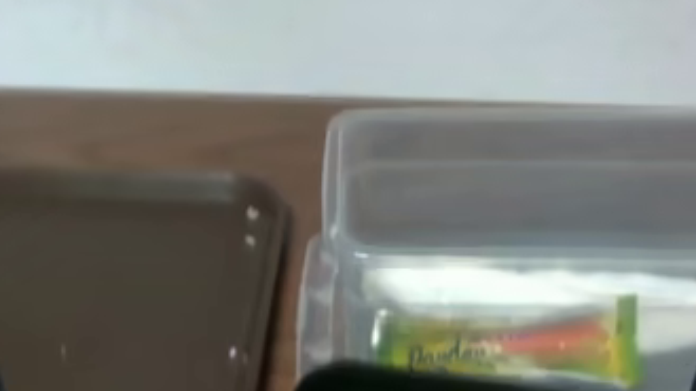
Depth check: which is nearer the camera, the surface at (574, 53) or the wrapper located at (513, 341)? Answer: wrapper located at (513, 341)
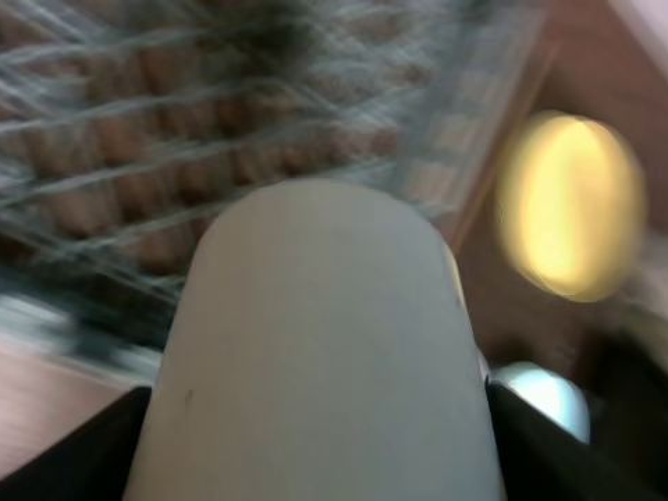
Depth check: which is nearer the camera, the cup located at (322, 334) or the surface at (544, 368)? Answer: cup located at (322, 334)
